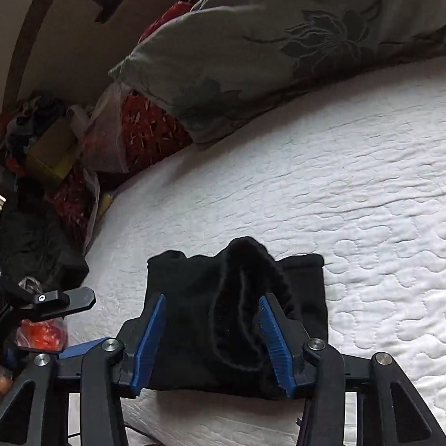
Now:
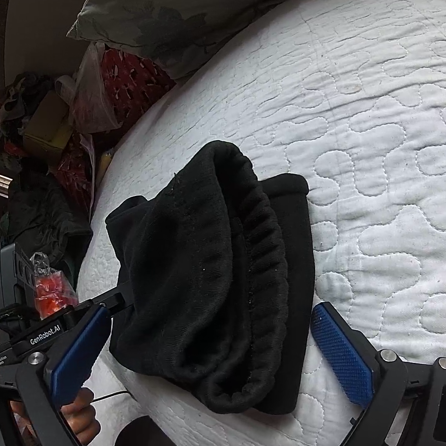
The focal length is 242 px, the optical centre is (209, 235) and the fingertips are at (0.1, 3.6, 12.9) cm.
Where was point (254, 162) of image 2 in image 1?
[290, 241]
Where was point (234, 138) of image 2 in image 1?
[273, 220]
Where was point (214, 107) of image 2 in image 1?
[250, 187]
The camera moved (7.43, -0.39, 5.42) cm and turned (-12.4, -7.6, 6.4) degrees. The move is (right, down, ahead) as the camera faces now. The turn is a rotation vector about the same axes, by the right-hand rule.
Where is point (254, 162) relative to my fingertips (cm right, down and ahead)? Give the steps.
Same point in image 1: (290, 241)
Lens distortion: small
With the camera's turn undone = (290, 241) rotated by (12.4, 7.6, -6.4) degrees = (327, 175)
Parallax in x = 327 − 254 = 73 px
Pixels from centre = 327 − 209 = 118 px
Depth = (focal length × move right − pixels from centre × move ahead) / parallax = (242 × 7.43 − 118 × 5.42) / 73 = (1798.06 − 639.56) / 73 = 1158.5 / 73 = 15.9 cm
Right of the camera ≈ 3.1 cm
Down from the camera ≈ -5.0 cm
Offset = (right, down, depth) − fingertips = (3.1, -5.0, 15.9) − (0.1, 3.6, 12.9) = (3.0, -8.6, 3.0) cm
Would closing now pinch that exact spot? no
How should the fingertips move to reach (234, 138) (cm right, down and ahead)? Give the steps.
Same point in image 1: (273, 220)
Lens distortion: small
With the camera's turn undone = (273, 220) rotated by (12.4, 7.6, -6.4) degrees = (307, 154)
Parallax in x = 307 − 234 = 73 px
Pixels from centre = 307 − 209 = 98 px
Depth = (focal length × move right − pixels from centre × move ahead) / parallax = (242 × 7.43 − 98 × 5.42) / 73 = (1798.06 − 531.16) / 73 = 1266.9 / 73 = 17.4 cm
Right of the camera ≈ 1.9 cm
Down from the camera ≈ -7.4 cm
Offset = (right, down, depth) − fingertips = (1.9, -7.4, 17.4) − (0.1, 3.6, 12.9) = (1.8, -11.0, 4.5) cm
Would closing now pinch that exact spot? no
